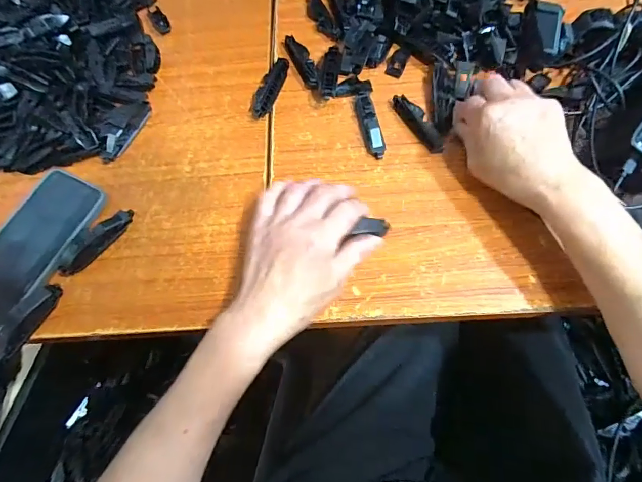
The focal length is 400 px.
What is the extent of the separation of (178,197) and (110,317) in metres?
0.130

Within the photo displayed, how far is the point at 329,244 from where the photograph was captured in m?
0.326

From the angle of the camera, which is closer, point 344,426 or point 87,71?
point 344,426

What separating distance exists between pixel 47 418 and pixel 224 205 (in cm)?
56.6

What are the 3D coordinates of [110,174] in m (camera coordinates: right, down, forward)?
(-0.225, -0.071, 0.439)

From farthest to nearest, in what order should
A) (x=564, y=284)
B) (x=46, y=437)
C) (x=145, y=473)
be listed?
(x=46, y=437) → (x=564, y=284) → (x=145, y=473)

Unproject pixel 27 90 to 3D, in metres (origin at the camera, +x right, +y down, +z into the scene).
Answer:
(-0.318, -0.164, 0.446)

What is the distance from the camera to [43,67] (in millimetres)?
451

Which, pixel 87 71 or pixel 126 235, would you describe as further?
pixel 87 71

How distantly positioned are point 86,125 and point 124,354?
49.3 centimetres

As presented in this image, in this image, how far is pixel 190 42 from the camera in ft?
1.689

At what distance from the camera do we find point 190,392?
1.024ft

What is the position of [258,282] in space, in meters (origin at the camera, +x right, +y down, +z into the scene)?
(-0.050, 0.033, 0.330)

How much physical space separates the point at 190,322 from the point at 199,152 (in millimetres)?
183

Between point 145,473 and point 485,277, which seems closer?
point 145,473

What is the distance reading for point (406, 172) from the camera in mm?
406

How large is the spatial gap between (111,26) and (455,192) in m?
0.458

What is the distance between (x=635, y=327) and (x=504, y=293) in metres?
0.097

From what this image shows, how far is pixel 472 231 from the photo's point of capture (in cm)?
37.4

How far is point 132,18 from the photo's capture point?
0.513 metres

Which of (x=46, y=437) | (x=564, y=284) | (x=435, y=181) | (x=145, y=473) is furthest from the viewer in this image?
(x=46, y=437)

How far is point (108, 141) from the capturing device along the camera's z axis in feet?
1.447

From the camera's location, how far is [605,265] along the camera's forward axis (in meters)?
0.288
